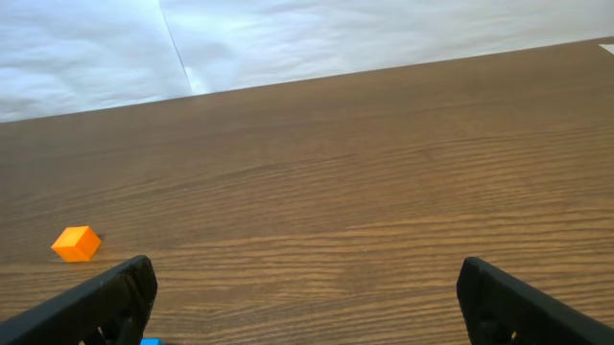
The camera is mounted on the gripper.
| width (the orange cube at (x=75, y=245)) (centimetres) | 4 |
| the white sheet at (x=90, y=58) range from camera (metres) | 0.58 |
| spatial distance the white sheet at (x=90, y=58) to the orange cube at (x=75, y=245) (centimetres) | 43 |
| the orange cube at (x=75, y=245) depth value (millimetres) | 315 |
